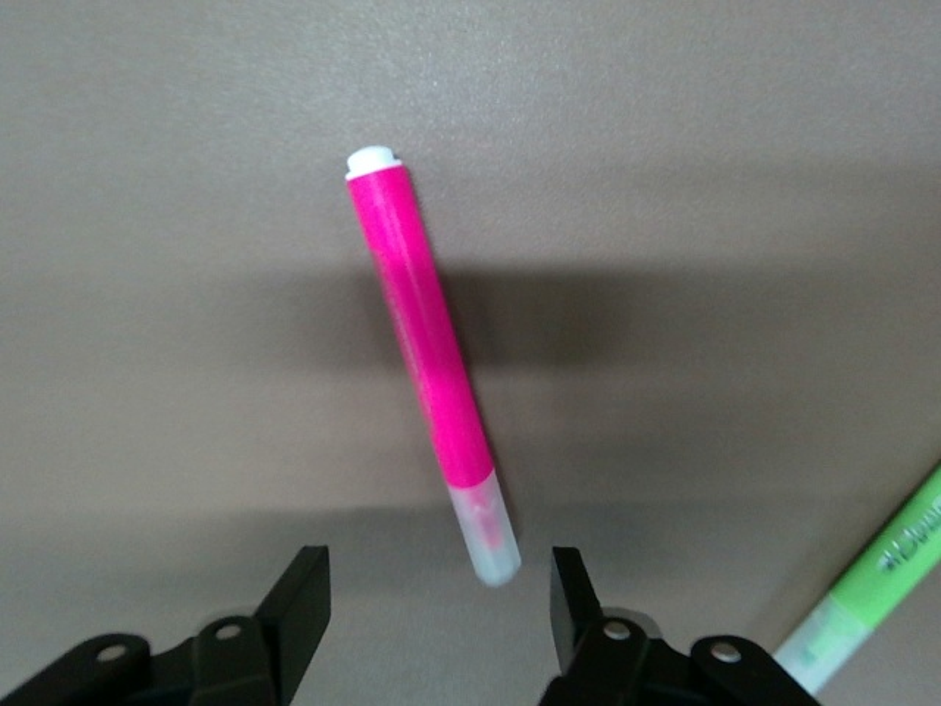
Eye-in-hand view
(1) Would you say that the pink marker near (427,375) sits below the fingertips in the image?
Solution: No.
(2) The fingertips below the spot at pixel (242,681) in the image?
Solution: No.
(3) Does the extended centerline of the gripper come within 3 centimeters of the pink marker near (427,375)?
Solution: No.
